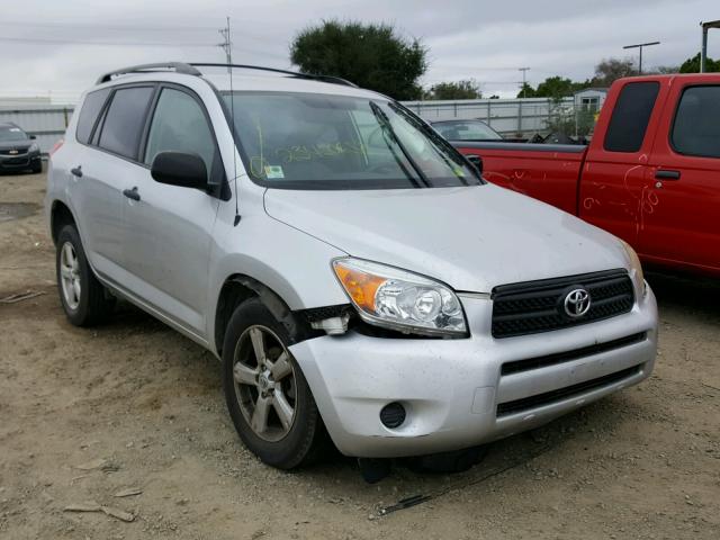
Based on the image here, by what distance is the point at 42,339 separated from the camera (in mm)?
5207

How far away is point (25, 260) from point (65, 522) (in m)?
5.83

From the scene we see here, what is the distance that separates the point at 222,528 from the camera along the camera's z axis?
288 cm

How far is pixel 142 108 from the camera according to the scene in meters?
4.57

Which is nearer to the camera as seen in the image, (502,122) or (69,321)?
(69,321)

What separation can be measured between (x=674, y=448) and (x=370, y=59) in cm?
4836

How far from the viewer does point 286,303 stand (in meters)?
3.02

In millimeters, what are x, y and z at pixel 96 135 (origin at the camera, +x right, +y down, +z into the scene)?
(-1839, -937, 5113)

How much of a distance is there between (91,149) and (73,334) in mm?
1348

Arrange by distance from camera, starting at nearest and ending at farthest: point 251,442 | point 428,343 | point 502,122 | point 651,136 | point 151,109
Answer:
1. point 428,343
2. point 251,442
3. point 151,109
4. point 651,136
5. point 502,122

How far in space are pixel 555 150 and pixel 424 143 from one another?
2.20 meters

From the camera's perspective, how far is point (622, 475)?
3.27 meters

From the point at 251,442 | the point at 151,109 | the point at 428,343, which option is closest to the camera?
the point at 428,343

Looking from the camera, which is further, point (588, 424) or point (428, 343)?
point (588, 424)

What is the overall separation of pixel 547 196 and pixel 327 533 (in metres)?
4.11

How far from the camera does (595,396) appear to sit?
10.4 ft

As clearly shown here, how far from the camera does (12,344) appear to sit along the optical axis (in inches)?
201

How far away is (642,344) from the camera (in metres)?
3.34

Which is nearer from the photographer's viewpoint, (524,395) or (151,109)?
(524,395)

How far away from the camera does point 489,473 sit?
3.29 metres

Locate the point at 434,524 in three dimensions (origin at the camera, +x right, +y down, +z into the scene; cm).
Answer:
(29, 100, 288)

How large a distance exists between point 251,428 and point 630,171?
12.1 ft

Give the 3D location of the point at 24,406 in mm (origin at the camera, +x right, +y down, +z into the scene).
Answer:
(-1861, 758, 4066)
